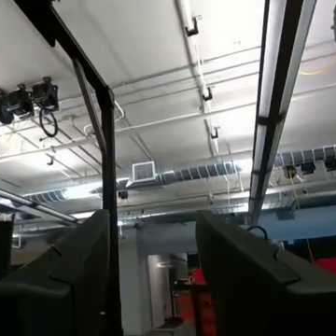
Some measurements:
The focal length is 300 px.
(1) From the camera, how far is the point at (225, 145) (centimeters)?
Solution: Around 402.8 centimeters
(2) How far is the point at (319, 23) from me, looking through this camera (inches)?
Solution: Around 96.5 inches
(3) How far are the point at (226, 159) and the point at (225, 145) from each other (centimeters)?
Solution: Around 21.7 centimeters
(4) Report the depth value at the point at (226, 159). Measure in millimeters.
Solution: Around 4150 millimeters
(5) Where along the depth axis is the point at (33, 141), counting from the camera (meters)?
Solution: Around 3.534 meters
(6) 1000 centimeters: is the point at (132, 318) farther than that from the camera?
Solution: No
